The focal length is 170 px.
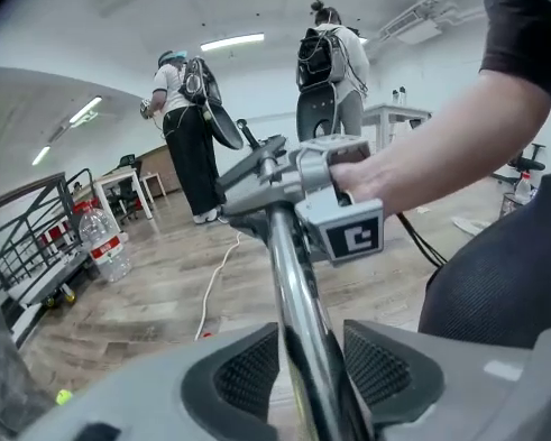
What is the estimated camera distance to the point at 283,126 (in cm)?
458.9

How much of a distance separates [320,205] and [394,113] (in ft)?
5.134

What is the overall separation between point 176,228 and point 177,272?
903 millimetres

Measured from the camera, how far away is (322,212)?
0.136m

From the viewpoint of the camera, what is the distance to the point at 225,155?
483.9 centimetres

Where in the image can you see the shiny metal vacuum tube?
(308,339)

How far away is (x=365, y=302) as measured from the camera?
0.427 m

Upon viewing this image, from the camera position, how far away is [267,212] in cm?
20.5

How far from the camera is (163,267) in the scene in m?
0.914

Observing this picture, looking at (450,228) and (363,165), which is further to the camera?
(450,228)

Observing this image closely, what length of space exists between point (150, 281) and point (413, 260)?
1.275m

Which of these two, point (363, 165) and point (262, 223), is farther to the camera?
point (262, 223)

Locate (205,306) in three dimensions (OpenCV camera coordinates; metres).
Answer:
(-0.264, 0.307, 0.562)

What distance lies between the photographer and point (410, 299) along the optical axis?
38.1cm

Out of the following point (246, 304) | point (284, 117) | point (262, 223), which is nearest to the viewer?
point (262, 223)

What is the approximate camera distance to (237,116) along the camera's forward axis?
4406 millimetres

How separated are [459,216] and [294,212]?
128.1 centimetres

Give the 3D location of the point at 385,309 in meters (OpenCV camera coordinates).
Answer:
(0.314, 0.256, 0.382)
